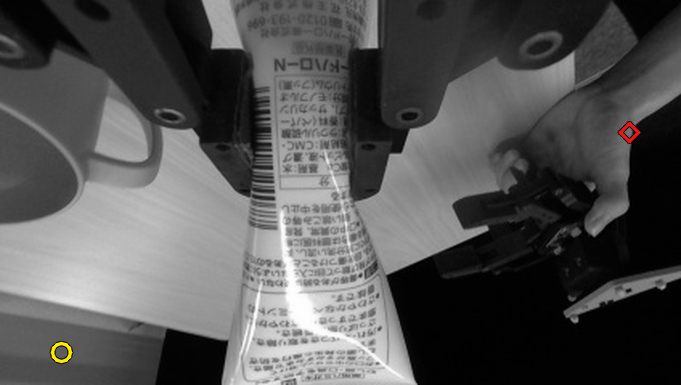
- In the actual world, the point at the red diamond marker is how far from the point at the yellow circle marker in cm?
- 158.5 cm
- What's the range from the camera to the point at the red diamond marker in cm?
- 26.8 cm
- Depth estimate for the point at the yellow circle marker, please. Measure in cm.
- 117.0 cm
